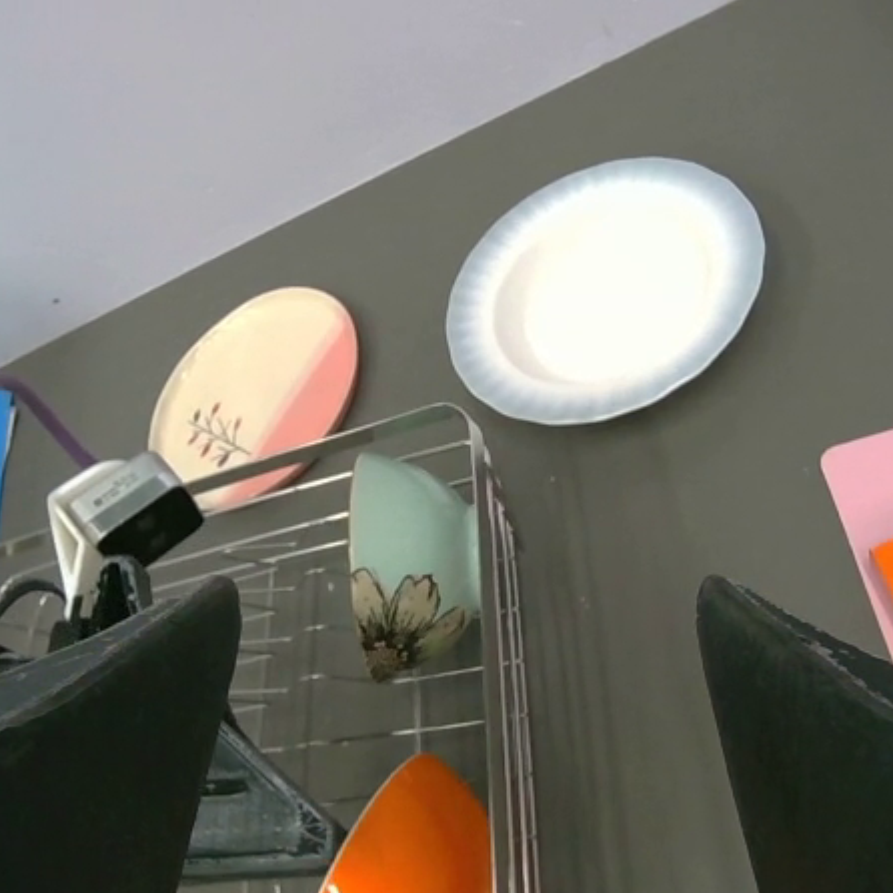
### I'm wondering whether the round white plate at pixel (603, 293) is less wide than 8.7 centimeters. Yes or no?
no

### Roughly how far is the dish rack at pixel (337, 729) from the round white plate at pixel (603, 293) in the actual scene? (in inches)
~12.9 inches

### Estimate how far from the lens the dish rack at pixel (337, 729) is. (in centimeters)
~47.9 centimeters

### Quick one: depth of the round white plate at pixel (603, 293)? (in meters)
~0.519 meters

